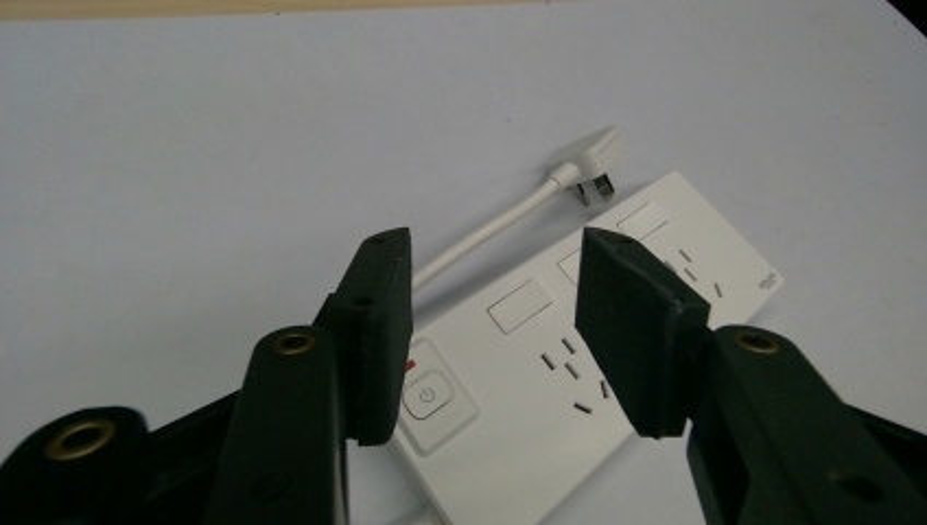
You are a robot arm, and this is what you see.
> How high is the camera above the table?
It's 21.2 cm up.
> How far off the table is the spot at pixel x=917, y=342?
Its height is 0.0 cm.
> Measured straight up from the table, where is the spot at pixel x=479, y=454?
It's 2.4 cm up.
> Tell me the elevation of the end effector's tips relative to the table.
The tips are 11.3 cm up.
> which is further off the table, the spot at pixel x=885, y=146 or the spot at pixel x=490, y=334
The spot at pixel x=490, y=334 is higher.
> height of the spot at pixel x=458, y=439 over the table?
Its height is 2.4 cm.
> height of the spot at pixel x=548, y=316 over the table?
It's 2.5 cm up.
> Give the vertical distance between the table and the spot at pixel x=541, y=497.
It's 2.4 cm up.
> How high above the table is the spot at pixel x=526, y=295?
It's 2.5 cm up.
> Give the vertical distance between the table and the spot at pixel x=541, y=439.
It's 2.4 cm up.
